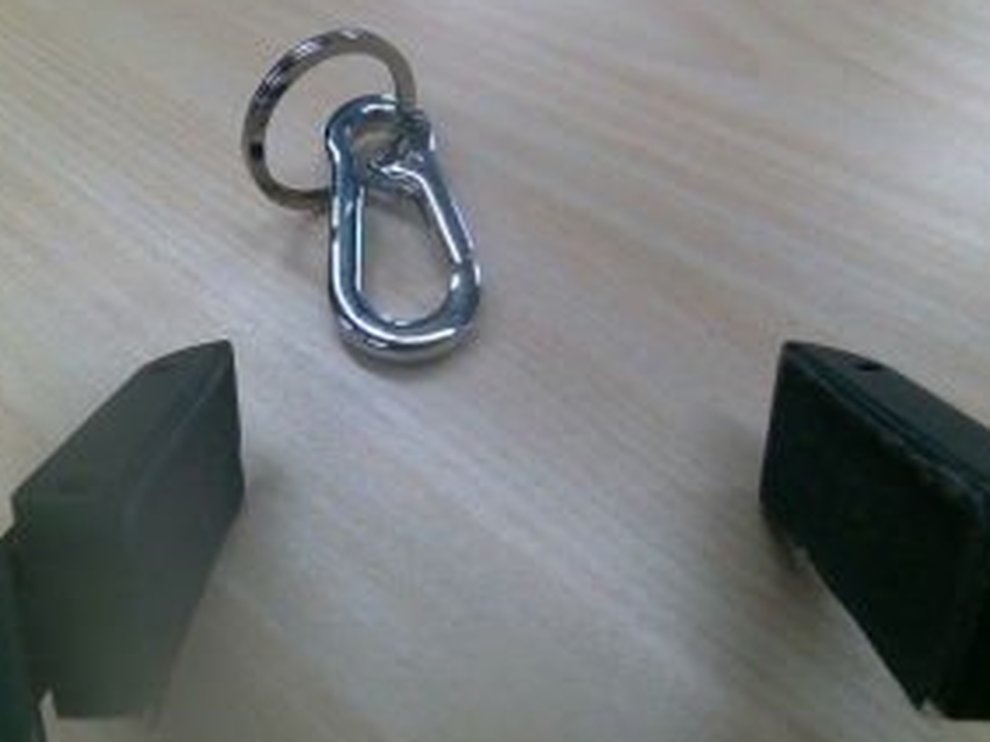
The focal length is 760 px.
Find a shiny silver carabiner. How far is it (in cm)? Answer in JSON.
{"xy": [404, 169], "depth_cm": 12.8}
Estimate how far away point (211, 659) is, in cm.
9.7
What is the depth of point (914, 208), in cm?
13.0
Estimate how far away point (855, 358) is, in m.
0.08
